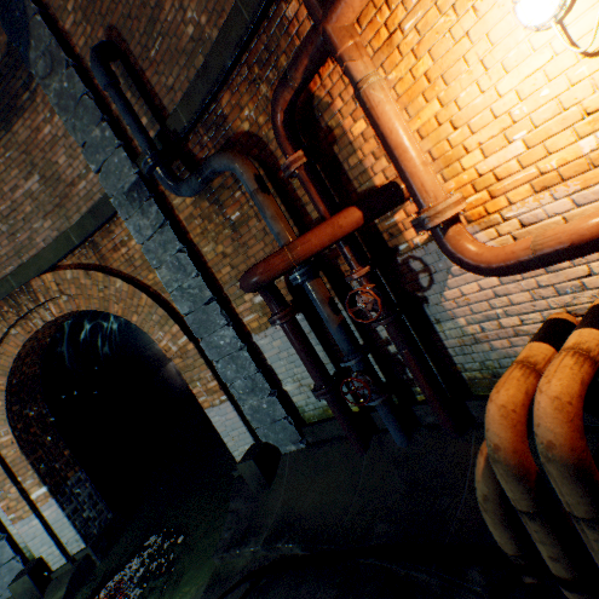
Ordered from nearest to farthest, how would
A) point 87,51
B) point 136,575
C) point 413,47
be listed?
1. point 413,47
2. point 87,51
3. point 136,575

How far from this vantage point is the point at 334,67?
10.7ft

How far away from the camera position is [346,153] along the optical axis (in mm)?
3549

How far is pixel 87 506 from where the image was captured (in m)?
6.98

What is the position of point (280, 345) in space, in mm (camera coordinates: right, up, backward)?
(-268, -620, -5165)

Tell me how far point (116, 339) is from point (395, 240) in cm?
986

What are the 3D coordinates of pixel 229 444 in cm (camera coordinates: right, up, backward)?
(-114, -234, -613)

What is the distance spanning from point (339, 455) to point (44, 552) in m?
5.57

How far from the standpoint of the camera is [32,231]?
19.9ft

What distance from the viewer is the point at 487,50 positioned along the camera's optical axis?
243 cm

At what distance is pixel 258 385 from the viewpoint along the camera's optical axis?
5.30 meters

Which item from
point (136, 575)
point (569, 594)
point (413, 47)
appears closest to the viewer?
point (569, 594)

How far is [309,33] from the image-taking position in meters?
2.81

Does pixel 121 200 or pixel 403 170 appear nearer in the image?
pixel 403 170

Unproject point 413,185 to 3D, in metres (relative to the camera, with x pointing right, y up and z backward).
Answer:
(0.79, 0.79, -2.76)

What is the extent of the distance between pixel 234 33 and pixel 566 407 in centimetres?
395

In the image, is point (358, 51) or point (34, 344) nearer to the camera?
point (358, 51)

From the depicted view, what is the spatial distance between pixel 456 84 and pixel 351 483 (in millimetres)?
3976

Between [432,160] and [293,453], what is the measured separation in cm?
414

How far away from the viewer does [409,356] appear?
3.68 m

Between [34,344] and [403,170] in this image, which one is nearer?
[403,170]

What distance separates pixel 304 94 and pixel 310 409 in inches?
149

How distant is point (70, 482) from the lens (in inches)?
273
